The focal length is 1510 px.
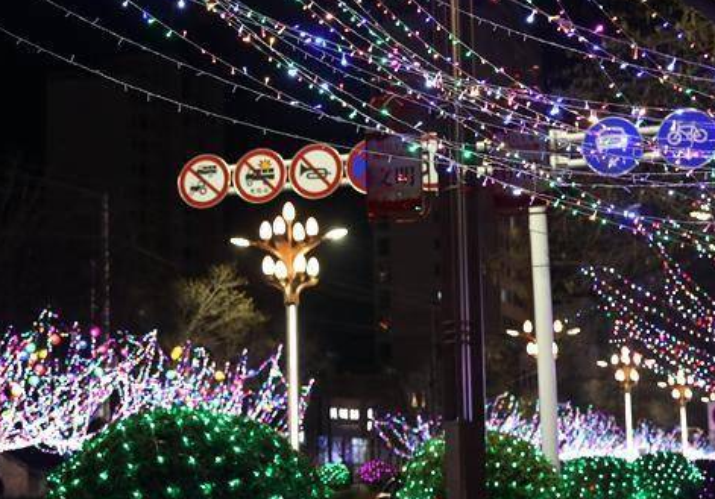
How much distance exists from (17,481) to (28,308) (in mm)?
12351

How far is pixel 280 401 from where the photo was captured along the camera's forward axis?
6191 centimetres

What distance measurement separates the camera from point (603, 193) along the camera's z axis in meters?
27.3

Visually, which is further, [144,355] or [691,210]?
[144,355]

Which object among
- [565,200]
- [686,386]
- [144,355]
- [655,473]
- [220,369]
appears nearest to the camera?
[565,200]

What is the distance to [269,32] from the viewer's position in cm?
1274

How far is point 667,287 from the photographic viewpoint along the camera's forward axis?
40.6m

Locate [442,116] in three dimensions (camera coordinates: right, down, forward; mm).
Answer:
(806, -1274, 14513)

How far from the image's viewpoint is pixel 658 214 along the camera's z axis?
84.9ft

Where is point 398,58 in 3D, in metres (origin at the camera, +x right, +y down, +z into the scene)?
(0.36, -1.68, 13.34)

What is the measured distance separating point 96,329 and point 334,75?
2922 centimetres

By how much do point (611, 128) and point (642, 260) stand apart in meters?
20.6

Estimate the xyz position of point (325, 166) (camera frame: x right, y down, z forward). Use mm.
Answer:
(-501, -1314, 23870)

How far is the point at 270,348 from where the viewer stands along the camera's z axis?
212 ft

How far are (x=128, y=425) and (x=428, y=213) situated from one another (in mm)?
6647

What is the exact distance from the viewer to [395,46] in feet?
44.8

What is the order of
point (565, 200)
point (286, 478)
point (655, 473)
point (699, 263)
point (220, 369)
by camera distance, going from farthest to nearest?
point (220, 369) > point (699, 263) > point (655, 473) > point (565, 200) > point (286, 478)

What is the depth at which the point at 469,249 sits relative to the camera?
14.7m

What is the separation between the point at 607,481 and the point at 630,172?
5535 millimetres

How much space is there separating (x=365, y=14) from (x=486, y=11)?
4.37 m

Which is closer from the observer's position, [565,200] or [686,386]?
[565,200]

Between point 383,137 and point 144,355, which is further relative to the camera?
point 144,355

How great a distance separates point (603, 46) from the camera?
60.8ft
